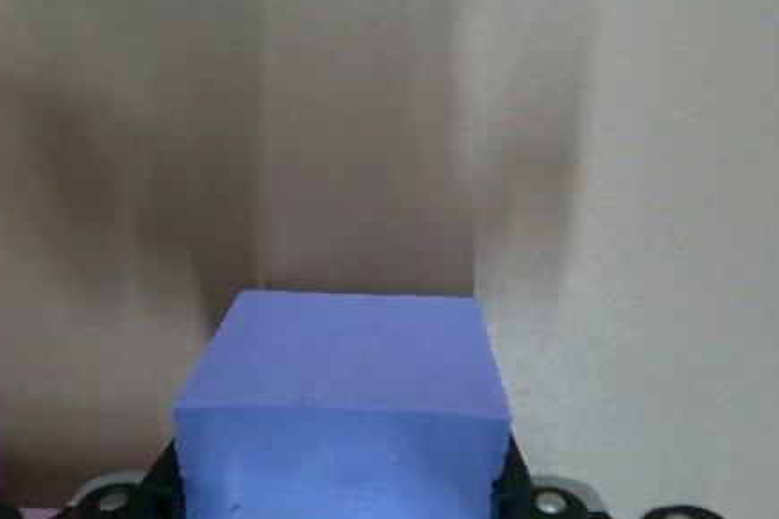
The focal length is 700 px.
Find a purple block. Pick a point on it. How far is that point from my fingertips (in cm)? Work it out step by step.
Where the fingertips would meet: at (348, 463), depth ~ 16.4 cm
Purple block: at (344, 417), depth ~ 11.9 cm
Ahead = object depth - fingertip depth = 11.9 - 16.4 = -4.5 cm
Right of the fingertips ~ 0.2 cm
Down from the fingertips ~ -2.5 cm
Total distance = sqrt(ahead**2 + right**2 + down**2) = sqrt((-4.5)**2 + 0.2**2 + (-2.5)**2) = 5.2 cm
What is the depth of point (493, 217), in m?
0.172
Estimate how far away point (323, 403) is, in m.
0.120
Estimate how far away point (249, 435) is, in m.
0.120
